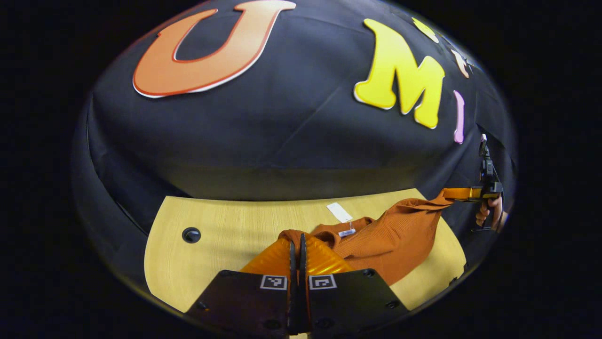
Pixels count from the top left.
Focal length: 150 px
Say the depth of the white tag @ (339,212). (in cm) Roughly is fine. Its depth is about 41cm.
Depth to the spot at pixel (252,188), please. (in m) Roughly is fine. 0.34m.
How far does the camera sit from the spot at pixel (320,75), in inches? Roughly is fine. Somewhere near 7in.
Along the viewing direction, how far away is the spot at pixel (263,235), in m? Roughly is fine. That's 0.31m.
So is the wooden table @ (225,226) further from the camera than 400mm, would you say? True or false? False.
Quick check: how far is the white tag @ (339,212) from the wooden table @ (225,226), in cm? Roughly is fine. Straight line: 31cm.
